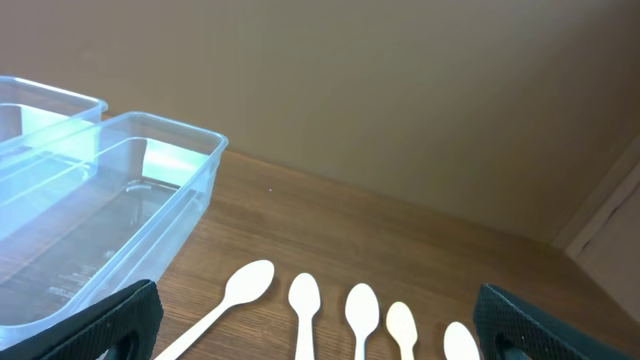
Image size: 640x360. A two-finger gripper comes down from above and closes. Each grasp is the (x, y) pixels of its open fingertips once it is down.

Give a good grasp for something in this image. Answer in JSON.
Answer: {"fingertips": [[223, 275], [270, 302]]}

